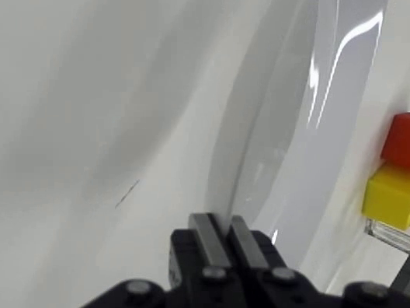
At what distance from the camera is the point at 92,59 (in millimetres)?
231

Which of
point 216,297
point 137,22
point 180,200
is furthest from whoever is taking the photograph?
point 180,200

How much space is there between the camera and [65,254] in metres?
0.256

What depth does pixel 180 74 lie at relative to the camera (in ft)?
0.932

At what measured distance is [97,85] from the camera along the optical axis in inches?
9.38

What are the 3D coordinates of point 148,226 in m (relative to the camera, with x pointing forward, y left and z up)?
(0.306, 0.033, -0.042)

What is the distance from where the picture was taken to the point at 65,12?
211 mm

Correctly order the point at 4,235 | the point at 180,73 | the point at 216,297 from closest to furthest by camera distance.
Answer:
the point at 216,297, the point at 4,235, the point at 180,73

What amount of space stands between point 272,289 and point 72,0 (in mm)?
144

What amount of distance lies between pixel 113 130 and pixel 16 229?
67 mm

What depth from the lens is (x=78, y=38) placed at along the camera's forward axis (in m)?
0.220

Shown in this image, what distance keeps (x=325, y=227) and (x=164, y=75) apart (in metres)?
0.344

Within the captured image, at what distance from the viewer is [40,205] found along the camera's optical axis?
0.232 m

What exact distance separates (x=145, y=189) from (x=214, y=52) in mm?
85

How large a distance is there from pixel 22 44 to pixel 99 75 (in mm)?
45

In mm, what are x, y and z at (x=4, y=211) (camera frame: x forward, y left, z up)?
(216, 85, -24)

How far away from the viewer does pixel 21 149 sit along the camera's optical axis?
0.702 feet

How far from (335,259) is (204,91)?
0.392 metres

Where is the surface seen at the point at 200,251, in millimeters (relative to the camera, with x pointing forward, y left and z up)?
(148, 2, -27)

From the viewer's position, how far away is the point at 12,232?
8.81 inches

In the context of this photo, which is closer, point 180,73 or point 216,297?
point 216,297

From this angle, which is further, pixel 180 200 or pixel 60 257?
pixel 180 200

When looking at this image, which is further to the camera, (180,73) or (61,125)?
(180,73)
